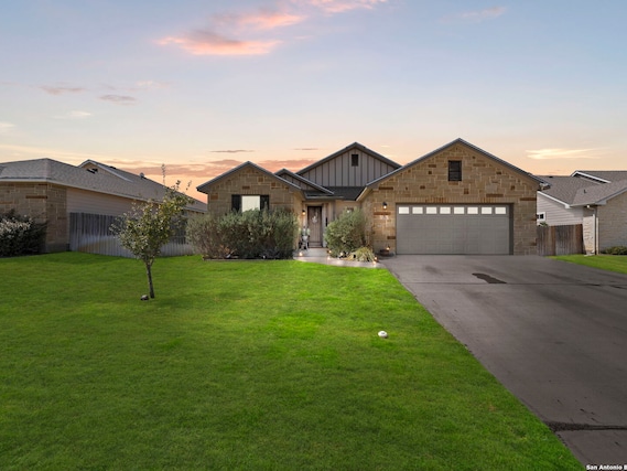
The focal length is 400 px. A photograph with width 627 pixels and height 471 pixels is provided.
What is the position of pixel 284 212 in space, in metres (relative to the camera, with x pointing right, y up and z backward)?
(-1.46, 1.19, -20.93)

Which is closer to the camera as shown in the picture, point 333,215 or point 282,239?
point 282,239

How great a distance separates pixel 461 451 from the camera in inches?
146

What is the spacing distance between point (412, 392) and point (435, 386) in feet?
1.29

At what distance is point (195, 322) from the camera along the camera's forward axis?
8.57 meters

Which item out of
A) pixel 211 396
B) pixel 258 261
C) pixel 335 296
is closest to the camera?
pixel 211 396

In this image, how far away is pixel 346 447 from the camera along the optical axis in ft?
12.5

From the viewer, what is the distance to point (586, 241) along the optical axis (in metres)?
25.5

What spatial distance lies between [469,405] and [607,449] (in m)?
1.33

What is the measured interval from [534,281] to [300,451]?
494 inches

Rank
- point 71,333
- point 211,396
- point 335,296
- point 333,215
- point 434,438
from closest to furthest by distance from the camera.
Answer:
1. point 434,438
2. point 211,396
3. point 71,333
4. point 335,296
5. point 333,215

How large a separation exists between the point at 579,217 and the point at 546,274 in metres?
14.5

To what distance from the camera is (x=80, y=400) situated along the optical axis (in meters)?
4.92

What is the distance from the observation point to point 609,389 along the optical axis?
5.21m

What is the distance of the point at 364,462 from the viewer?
3.56 metres

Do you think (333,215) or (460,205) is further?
(333,215)

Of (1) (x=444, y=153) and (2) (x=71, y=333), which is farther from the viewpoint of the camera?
(1) (x=444, y=153)

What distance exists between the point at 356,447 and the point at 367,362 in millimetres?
2306

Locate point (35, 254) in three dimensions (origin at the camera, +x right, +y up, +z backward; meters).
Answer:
(-13.42, -0.91, -20.11)

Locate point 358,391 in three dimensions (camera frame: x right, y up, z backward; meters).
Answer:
(0.57, -1.94, -5.04)

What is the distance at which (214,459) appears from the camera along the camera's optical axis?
3.67 metres

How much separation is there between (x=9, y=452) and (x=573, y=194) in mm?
33808

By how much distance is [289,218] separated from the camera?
63.6ft
